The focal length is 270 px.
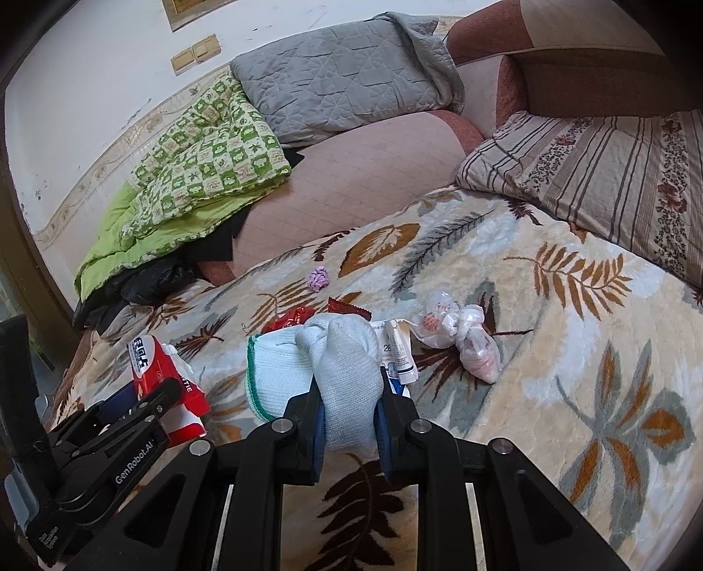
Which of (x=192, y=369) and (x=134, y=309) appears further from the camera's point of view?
(x=134, y=309)

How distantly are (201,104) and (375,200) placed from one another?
596 mm

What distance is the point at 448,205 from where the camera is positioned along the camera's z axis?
0.479 m

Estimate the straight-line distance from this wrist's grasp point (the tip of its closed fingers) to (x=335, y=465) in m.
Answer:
0.096

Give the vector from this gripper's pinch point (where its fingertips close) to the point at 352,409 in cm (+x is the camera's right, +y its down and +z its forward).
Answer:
(0.1, 0.2, -3.6)

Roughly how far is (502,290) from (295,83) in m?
0.653

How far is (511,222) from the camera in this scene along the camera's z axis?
1.114ft

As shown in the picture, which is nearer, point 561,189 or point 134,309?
point 561,189

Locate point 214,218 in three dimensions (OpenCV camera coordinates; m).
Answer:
(-0.291, -0.188, 0.522)

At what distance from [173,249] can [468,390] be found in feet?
2.054

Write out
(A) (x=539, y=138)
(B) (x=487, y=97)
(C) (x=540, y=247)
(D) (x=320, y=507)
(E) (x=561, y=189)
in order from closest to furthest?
(D) (x=320, y=507) < (C) (x=540, y=247) < (E) (x=561, y=189) < (A) (x=539, y=138) < (B) (x=487, y=97)

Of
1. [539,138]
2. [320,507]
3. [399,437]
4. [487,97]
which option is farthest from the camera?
[487,97]

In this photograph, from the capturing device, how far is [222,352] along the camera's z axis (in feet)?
1.070

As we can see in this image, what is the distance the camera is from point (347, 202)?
553 millimetres

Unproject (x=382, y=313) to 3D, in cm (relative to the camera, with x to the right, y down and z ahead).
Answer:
(3.9, 1.0, 29.7)

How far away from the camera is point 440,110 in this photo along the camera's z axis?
583 mm

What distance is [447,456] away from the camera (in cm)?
6.0

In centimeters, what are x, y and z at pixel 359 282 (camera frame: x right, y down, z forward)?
(1.6, -2.8, 35.0)

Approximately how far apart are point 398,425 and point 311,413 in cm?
2.9

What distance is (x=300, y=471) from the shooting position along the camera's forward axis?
0.202 feet

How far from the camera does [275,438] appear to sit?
6.9 centimetres

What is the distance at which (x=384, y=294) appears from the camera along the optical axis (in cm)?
32.1

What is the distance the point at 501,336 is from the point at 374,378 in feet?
0.560

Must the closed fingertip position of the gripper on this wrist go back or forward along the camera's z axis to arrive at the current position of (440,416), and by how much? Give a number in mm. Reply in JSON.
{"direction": "forward", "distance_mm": 51}

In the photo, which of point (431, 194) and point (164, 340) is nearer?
point (164, 340)

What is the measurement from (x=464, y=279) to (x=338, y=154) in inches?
16.93

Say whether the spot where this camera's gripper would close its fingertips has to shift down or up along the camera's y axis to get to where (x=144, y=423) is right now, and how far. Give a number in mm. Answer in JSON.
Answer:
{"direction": "down", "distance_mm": 29}
